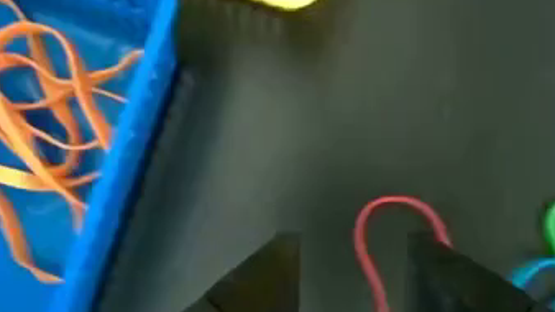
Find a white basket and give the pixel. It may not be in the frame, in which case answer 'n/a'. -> n/a
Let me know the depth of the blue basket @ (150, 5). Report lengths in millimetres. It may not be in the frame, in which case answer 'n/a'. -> 171
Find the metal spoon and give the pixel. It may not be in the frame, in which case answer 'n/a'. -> n/a
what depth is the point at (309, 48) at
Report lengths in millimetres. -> 210
